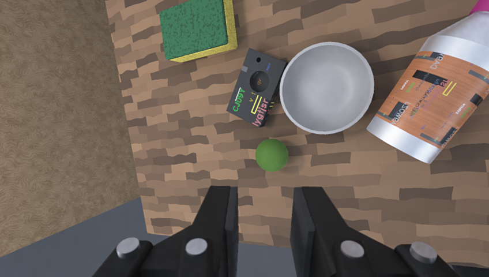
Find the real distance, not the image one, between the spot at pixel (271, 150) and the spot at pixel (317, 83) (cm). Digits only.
9.2
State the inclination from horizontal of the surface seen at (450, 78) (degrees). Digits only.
6
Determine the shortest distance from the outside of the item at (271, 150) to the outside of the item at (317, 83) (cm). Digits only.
2.9
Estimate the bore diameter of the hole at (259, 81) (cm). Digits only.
2.5
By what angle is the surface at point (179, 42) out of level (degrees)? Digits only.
0
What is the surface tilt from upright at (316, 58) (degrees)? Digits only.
43
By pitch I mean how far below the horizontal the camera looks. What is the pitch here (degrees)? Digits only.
64
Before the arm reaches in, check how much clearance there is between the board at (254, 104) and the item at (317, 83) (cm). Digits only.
0.7
